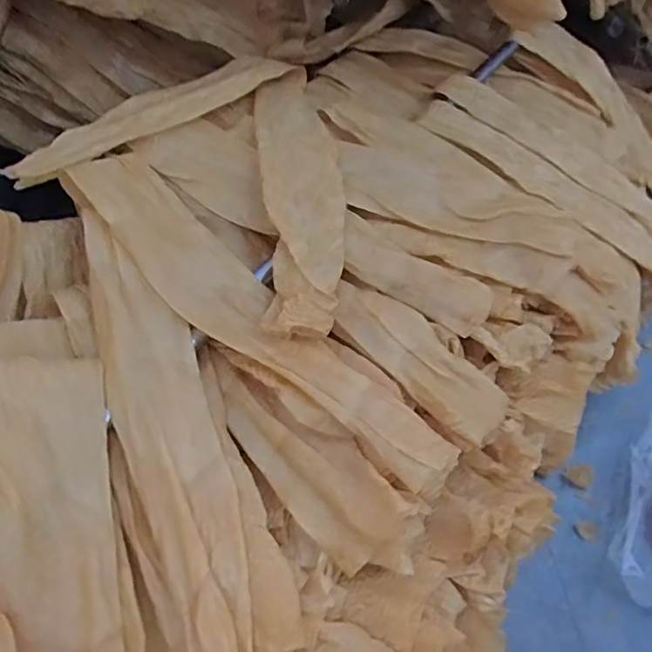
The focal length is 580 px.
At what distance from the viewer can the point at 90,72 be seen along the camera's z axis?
0.704m

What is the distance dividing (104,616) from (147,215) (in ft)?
0.958

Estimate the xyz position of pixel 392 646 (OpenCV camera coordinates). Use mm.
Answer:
(45, 216, 390)

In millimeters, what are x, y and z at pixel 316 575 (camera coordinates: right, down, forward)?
(-6, 176, 408)

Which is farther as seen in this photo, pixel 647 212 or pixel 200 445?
pixel 647 212

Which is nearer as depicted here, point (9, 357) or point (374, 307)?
point (9, 357)

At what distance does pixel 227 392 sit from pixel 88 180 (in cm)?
19.6

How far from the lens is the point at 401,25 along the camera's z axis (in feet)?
2.515

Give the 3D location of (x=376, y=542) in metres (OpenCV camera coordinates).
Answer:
(0.035, 0.151, 0.404)

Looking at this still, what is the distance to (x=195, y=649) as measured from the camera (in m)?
0.368

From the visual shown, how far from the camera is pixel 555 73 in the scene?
29.21 inches

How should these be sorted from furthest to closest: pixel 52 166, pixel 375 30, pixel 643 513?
pixel 375 30
pixel 643 513
pixel 52 166

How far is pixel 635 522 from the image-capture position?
60.3cm

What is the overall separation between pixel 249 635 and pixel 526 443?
264 mm

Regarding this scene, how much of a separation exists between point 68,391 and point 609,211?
567 mm

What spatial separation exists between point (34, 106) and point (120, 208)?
0.363 metres

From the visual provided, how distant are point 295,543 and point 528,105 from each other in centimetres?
55.1

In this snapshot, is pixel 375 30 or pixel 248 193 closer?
pixel 248 193

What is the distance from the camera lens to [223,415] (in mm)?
437

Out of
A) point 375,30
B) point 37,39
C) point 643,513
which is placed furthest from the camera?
point 375,30

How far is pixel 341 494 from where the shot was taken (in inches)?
16.11

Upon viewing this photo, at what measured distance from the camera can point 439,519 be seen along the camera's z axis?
457mm

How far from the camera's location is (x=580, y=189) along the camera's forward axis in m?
0.630
